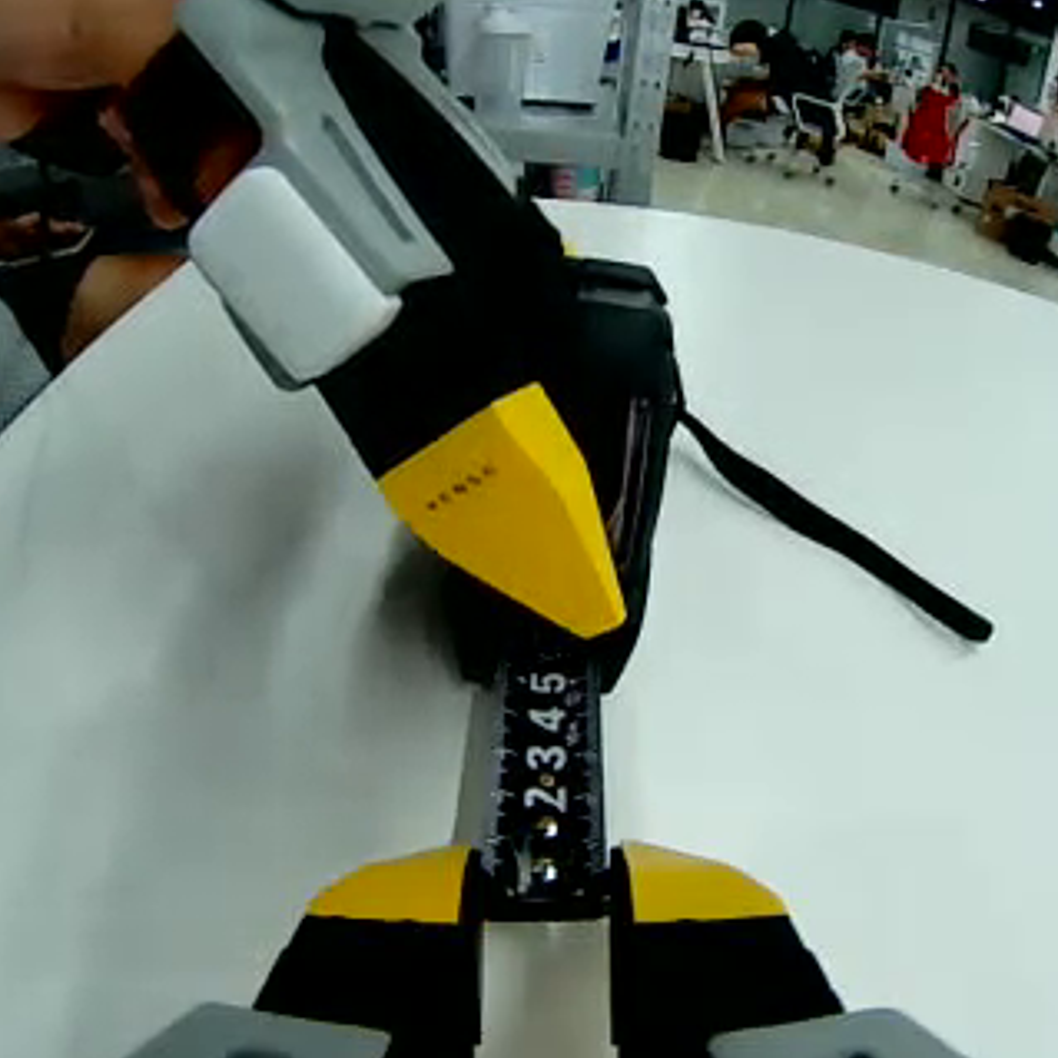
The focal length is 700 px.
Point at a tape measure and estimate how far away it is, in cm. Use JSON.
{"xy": [548, 844], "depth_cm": 11.8}
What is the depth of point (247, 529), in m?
0.204
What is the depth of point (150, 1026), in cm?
9.6
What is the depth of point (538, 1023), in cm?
11.1
